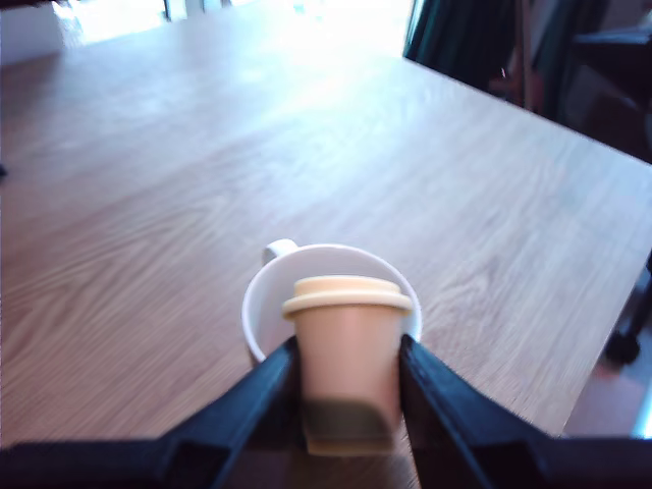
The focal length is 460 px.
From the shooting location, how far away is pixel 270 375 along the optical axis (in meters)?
0.106

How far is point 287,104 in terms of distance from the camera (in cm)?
48.3

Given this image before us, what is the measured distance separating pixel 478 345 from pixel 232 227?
19.2 cm

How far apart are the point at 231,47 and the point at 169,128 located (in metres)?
0.192

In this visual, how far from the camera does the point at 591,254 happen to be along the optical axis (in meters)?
0.361

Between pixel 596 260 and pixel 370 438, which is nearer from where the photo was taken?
pixel 370 438

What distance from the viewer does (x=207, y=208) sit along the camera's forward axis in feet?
1.190

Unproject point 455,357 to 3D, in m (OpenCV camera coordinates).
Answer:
(0.081, 0.070, 0.288)

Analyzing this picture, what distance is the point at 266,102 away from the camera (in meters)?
0.483

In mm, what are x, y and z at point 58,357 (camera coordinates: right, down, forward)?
(-152, 64, 266)

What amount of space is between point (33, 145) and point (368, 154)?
293 millimetres

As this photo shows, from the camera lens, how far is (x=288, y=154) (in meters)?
0.422

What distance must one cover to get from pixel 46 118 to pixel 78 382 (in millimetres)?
286

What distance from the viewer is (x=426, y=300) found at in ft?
1.041

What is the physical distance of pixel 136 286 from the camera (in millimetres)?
305

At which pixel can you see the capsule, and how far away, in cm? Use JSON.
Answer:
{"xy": [348, 326], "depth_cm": 11.2}

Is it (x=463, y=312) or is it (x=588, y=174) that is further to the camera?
(x=588, y=174)

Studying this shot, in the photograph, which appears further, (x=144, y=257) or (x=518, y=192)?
(x=518, y=192)
